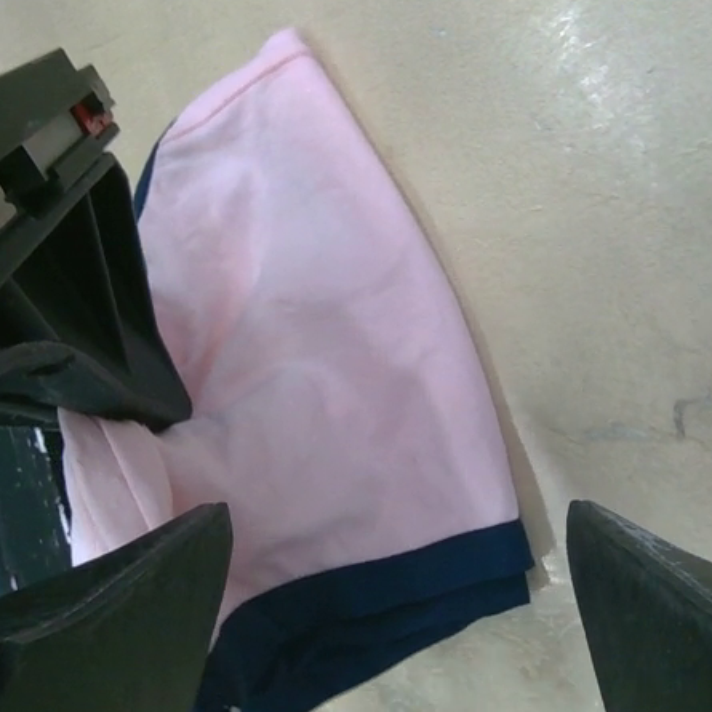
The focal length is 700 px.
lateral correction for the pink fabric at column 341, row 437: left
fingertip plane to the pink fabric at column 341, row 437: 7.8 cm
